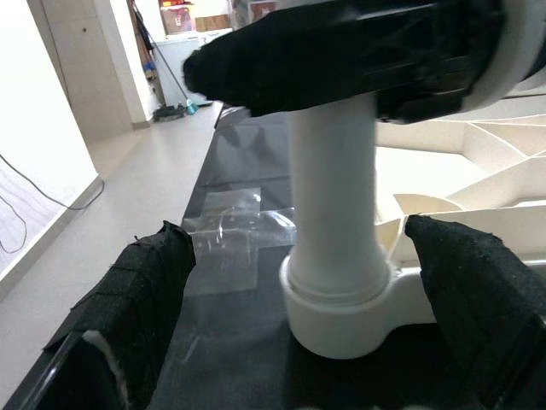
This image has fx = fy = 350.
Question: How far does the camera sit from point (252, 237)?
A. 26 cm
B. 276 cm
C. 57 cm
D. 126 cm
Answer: A. 26 cm

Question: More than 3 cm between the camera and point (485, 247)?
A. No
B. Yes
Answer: B. Yes

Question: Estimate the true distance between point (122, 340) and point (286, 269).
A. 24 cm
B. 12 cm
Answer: B. 12 cm

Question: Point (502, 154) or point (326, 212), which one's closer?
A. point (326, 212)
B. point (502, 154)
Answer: A. point (326, 212)

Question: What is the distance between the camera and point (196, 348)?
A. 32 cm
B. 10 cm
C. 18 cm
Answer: C. 18 cm

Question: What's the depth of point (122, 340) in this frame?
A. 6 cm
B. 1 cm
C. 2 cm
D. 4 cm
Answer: A. 6 cm

